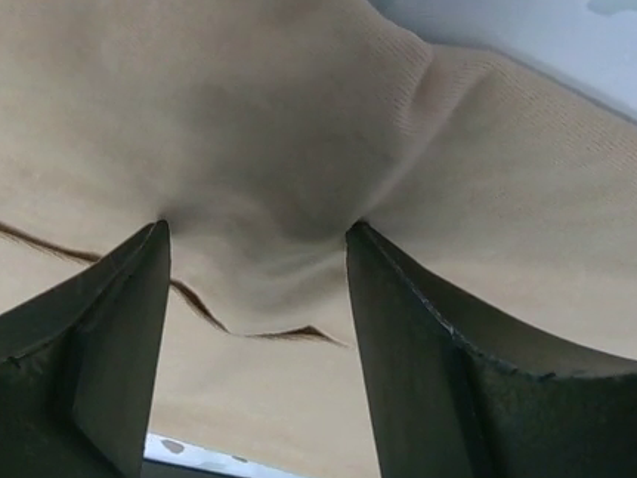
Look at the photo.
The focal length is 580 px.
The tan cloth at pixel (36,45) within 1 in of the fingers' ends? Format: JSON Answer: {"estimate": false}
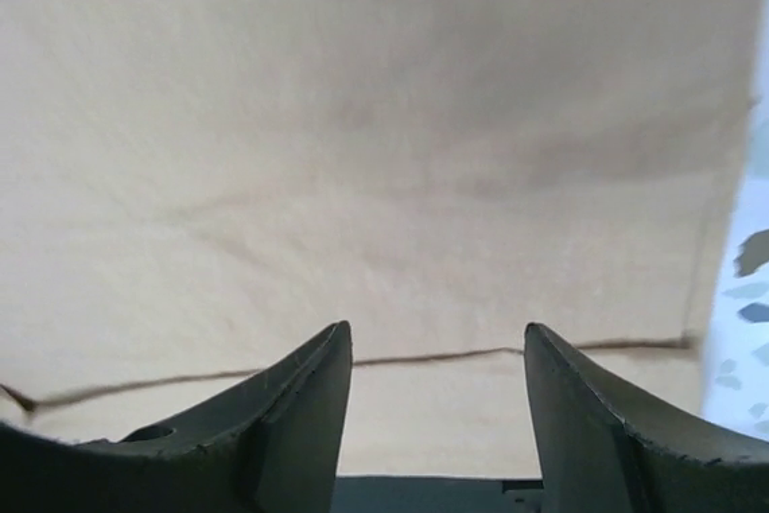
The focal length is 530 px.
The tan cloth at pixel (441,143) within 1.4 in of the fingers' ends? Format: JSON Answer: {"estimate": false}
